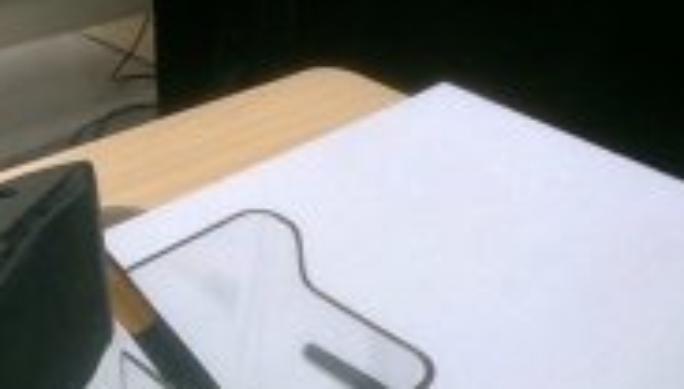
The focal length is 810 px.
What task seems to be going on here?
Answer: The task isn't clear, but the camera is close to a clear, dark-edged item on white paper.
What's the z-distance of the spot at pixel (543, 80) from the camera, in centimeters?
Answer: 115.2
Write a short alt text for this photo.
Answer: A clear, dark-edged object lies on white paper on a wooden table, with a dark blocky part at the left edge.
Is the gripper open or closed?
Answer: Can't tell from this view
